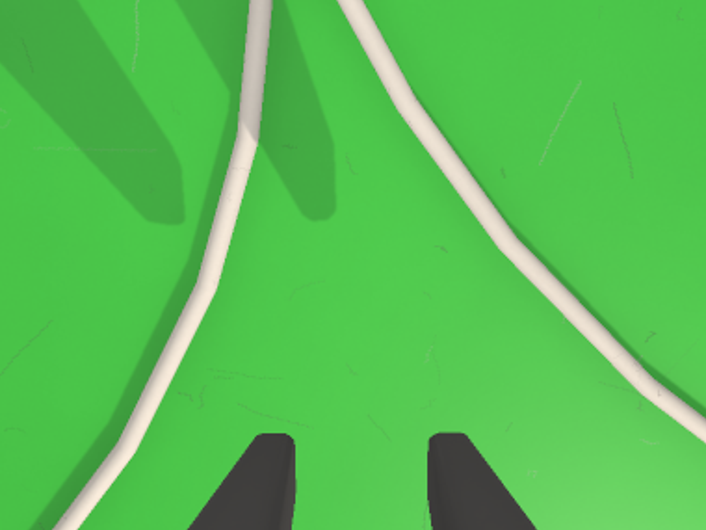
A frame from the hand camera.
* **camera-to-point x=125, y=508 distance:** 17.2 cm.
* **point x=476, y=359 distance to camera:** 16.4 cm.
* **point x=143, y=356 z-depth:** 16.3 cm.
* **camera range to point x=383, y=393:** 16.6 cm.
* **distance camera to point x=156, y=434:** 16.8 cm.
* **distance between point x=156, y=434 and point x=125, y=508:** 1.8 cm.
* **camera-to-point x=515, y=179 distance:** 15.5 cm.
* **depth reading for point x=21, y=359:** 16.3 cm.
